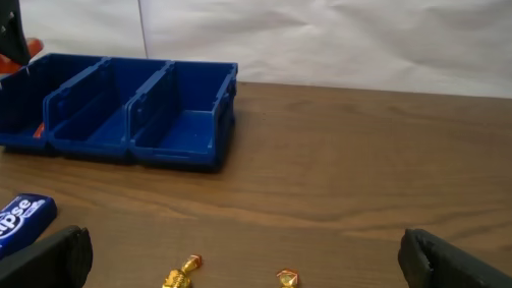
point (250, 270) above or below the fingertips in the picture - below
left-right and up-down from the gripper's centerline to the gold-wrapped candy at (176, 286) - left by 6 centimetres, down by 16 centimetres
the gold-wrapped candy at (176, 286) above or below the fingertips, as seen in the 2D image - below
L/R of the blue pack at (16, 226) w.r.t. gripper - left
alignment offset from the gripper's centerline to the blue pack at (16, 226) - left by 20 centimetres, down by 14 centimetres
